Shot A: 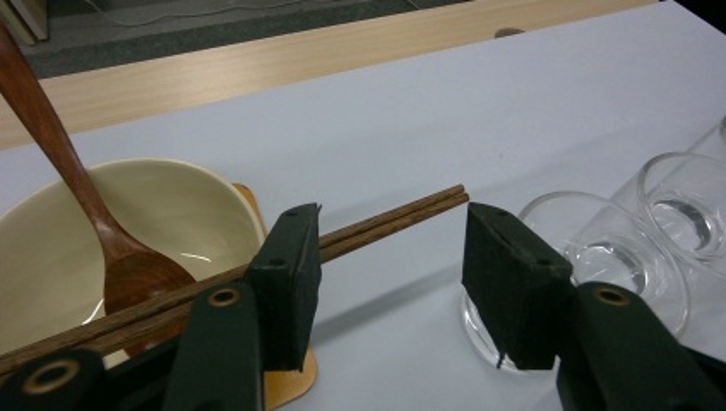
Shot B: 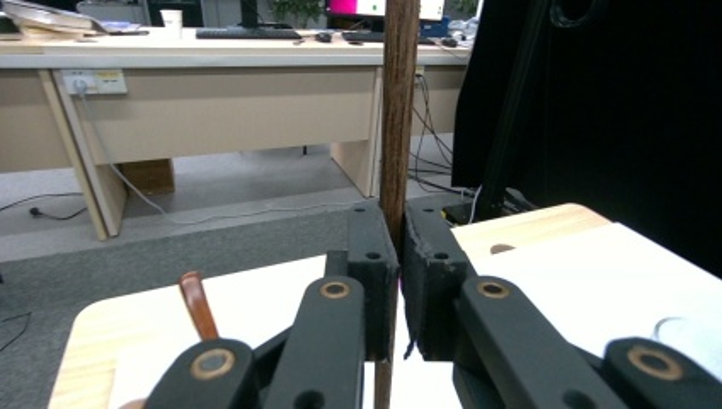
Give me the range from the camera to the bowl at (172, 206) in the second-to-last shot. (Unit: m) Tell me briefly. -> I'd estimate 0.198 metres.
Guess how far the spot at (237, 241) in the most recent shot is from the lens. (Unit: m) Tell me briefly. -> 1.577 metres or so.
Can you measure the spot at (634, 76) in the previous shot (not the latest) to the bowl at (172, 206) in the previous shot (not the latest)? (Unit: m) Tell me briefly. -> Somewhere around 0.428 metres.
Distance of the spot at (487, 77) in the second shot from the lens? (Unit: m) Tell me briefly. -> It's 1.506 metres away.
